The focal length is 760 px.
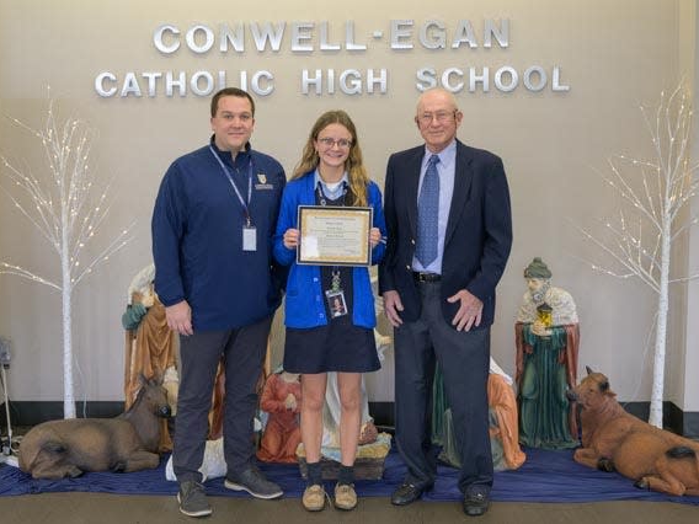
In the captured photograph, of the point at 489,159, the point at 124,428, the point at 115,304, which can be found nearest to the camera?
the point at 489,159

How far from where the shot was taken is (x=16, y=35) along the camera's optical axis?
14.9 ft

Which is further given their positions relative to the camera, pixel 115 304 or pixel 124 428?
pixel 115 304

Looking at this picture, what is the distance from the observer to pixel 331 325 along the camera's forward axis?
3.27m

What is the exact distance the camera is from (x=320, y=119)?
3191 mm

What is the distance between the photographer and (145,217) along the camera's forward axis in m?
4.65

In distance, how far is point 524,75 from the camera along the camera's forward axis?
4.51m

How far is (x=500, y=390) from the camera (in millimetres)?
3998

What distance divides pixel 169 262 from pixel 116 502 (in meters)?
1.19

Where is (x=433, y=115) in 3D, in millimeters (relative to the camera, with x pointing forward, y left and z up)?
(3193, -352, 614)

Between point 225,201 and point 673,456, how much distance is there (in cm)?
236

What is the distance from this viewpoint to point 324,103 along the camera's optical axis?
15.0ft

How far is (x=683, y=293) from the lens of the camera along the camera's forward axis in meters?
4.46

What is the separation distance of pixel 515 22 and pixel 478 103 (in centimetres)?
52

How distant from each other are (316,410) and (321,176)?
3.39 feet

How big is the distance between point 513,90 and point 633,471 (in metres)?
2.22

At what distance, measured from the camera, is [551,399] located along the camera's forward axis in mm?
4213

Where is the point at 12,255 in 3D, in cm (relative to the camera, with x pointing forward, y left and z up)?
(466, 206, 4)

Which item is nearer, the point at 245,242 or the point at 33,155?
the point at 245,242

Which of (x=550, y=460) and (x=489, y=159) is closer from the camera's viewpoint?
(x=489, y=159)

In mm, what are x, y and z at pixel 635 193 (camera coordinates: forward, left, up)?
(4563, -1705, 407)

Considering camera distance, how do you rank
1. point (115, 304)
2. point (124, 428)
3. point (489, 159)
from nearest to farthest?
1. point (489, 159)
2. point (124, 428)
3. point (115, 304)

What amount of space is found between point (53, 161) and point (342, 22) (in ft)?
6.25
